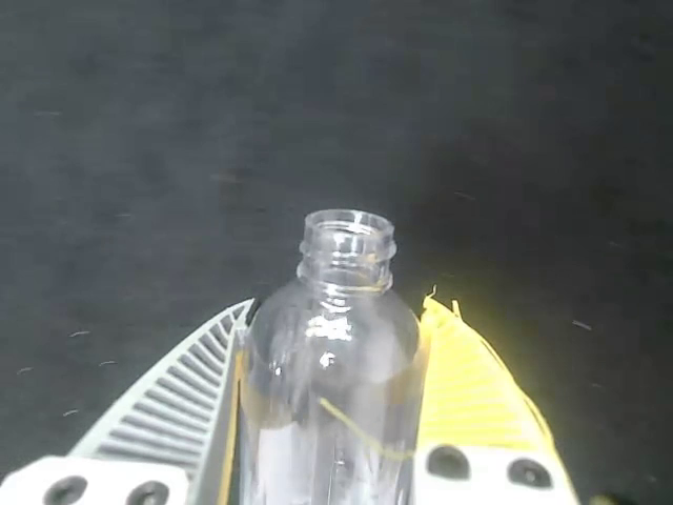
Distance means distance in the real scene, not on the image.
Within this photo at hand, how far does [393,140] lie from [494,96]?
3.4 centimetres

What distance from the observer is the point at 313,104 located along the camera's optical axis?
159 mm

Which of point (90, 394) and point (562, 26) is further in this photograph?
point (90, 394)

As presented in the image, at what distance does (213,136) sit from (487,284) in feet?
0.362

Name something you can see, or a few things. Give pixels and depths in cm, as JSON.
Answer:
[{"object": "uncapped bottle", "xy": [330, 400], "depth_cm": 10.2}]

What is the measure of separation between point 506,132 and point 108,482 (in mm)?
143

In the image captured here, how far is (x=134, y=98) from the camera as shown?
162 mm

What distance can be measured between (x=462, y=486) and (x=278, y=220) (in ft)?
0.378

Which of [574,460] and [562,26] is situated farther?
[574,460]

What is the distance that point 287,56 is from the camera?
0.155 meters

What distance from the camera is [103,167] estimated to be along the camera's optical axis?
0.169 metres

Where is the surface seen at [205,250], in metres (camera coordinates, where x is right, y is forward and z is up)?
(-0.044, 0.177, -0.001)

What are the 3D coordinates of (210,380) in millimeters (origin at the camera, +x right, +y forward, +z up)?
(-24, 101, -28)

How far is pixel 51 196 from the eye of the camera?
0.174 metres

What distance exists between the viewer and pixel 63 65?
0.160m

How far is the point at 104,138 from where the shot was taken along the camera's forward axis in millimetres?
166

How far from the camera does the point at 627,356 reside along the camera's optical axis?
0.595ft
